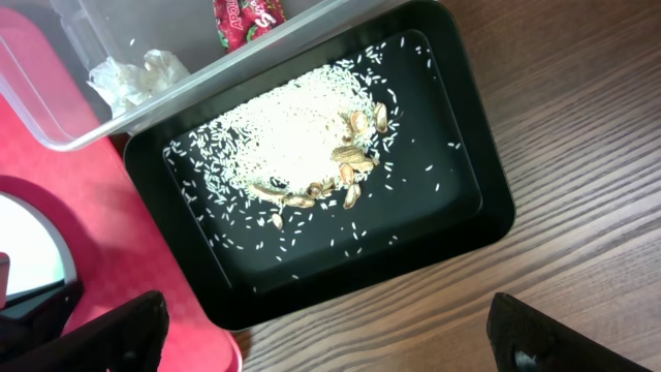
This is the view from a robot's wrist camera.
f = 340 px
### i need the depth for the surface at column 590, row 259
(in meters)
0.293 m.

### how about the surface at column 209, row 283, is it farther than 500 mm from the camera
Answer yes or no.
No.

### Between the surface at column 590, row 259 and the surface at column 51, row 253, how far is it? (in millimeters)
507 mm.

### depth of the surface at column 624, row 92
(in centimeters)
26.1 cm.

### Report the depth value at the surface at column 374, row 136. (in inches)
11.1 in.

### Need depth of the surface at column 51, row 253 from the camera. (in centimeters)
32.8 cm.

